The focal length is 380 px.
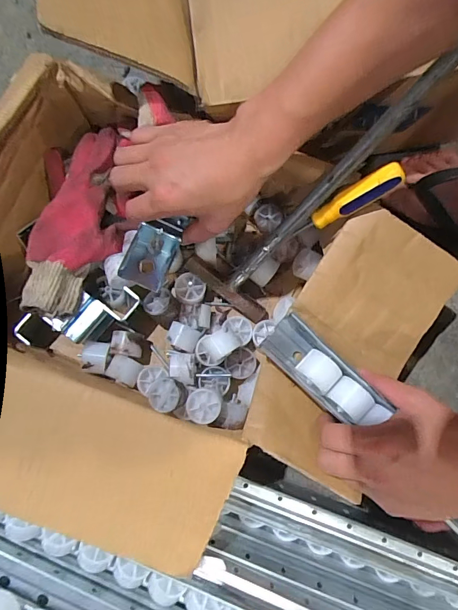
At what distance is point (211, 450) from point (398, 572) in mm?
241

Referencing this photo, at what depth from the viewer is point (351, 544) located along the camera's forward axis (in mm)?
373

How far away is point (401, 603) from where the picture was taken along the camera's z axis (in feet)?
1.205

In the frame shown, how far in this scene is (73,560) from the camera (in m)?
0.352

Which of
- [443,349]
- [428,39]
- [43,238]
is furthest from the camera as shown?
[443,349]

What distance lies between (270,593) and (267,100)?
0.424 meters

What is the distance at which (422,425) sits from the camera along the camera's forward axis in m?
0.290

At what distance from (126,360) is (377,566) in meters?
0.326

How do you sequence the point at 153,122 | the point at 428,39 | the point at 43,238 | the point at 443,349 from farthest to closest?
the point at 443,349 > the point at 43,238 > the point at 153,122 > the point at 428,39

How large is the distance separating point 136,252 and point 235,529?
0.990ft

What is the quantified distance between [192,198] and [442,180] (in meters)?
0.313

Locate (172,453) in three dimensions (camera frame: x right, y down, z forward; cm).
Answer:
(-4.6, 12.0, 30.4)

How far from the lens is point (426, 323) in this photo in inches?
15.09

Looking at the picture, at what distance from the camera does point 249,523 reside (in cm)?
37.8

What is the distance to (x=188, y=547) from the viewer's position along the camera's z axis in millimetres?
320

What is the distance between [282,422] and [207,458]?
7.3cm

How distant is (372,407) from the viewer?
0.328m

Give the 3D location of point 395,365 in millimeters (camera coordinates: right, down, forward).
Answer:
(168, 61, 384)

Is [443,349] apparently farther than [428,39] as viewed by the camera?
Yes

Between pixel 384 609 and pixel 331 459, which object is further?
pixel 384 609

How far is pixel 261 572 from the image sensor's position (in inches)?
14.08

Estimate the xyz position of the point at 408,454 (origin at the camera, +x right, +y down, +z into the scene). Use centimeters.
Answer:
(13.2, 11.0, 27.8)

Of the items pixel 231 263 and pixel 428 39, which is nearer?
pixel 428 39
